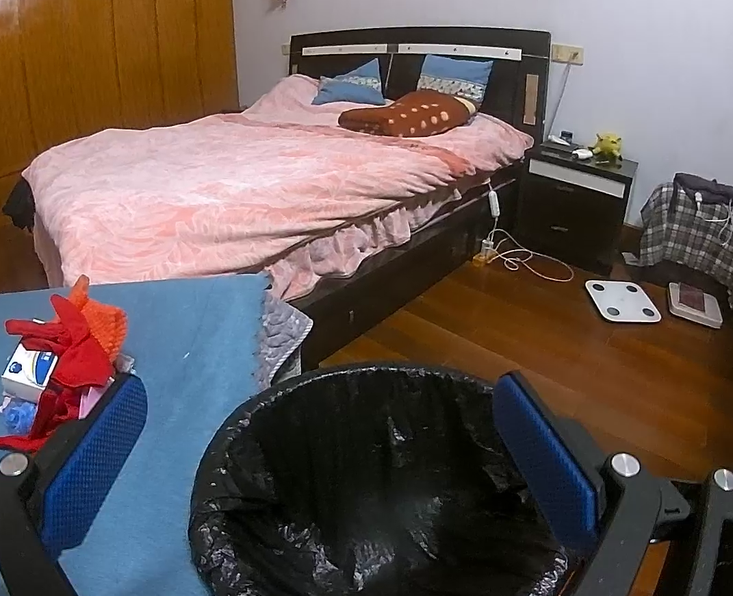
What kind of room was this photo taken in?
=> It was taken in a bedroom with a wooden floor.
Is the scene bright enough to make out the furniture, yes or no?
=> Yes
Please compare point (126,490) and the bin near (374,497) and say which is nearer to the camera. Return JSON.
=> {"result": "point (126,490)"}
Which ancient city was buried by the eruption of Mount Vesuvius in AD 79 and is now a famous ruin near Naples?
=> Pompeii
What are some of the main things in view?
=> There is a bed with pillows, a nightstand, a white scale, a black-lined bin, a blue surface with some red cloth on it, and two blue gripper pads.
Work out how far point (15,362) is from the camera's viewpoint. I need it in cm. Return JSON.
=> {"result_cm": 32.4}
